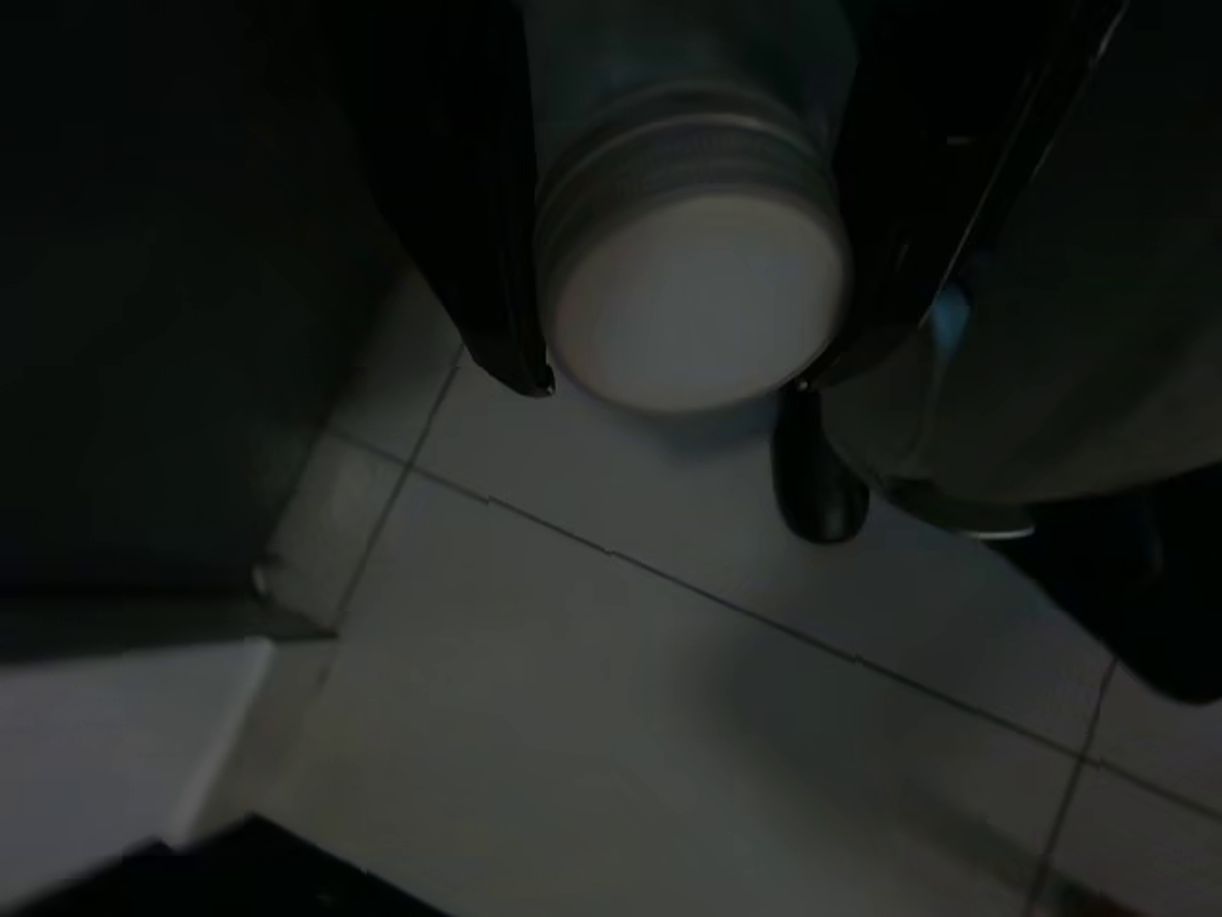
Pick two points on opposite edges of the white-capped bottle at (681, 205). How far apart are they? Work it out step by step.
Real size ≈ 3.0 cm
Edge pixels: (539, 205), (835, 205)
Apparent size = 835 − 539 = 296 px
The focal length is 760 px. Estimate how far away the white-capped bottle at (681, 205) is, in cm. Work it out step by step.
Distance = focal length × real size ÷ apparent size = 760 × 3.0 ÷ 296 = 7.7 cm
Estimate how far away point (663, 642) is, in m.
0.592
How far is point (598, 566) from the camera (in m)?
0.603
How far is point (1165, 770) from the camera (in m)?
0.554
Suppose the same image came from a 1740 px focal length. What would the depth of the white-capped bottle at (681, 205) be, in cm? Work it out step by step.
Distance = focal length × real size ÷ apparent size = 1740 × 3.0 ÷ 296 = 17.6 cm
